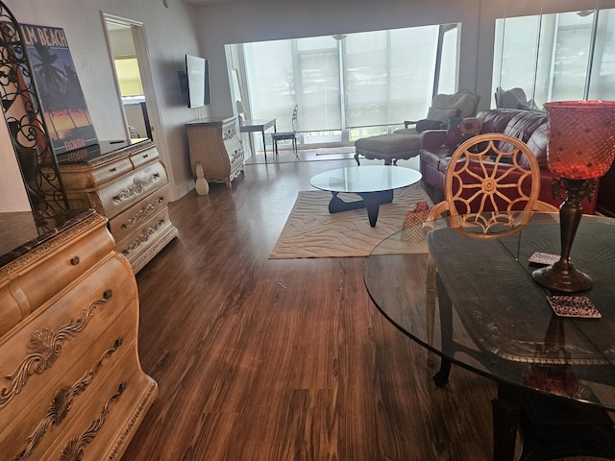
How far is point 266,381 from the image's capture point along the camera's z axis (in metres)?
1.84

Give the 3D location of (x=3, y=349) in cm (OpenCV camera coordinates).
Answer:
(-75, 29, 100)

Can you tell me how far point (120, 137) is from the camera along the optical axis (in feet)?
13.0

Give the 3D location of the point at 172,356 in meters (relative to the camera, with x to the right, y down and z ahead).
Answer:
(-0.69, 0.65, 2.07)

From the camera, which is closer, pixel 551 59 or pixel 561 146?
pixel 561 146

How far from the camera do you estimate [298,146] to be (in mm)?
8812

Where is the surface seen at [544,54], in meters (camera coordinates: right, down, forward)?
(3.08, -2.29, 5.27)

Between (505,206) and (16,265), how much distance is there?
3.35 meters

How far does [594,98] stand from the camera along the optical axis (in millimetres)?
4371

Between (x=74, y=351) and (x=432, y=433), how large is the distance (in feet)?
4.16

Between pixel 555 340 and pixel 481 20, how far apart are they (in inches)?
260

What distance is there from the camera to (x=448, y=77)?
746 centimetres

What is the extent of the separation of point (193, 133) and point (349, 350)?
426cm

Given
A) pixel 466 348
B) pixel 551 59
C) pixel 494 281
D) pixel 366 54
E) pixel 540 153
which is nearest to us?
pixel 466 348

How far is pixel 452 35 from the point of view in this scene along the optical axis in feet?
22.8

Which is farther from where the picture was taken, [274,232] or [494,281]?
[274,232]

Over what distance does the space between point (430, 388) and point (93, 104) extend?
353cm

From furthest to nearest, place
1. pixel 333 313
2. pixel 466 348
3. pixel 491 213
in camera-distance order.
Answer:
pixel 333 313 > pixel 491 213 > pixel 466 348

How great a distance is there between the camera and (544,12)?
5496 mm

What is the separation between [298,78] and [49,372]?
26.5 ft

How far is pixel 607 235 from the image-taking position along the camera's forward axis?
1572 millimetres

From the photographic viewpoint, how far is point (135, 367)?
1.66 m

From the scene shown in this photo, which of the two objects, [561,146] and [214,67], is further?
[214,67]
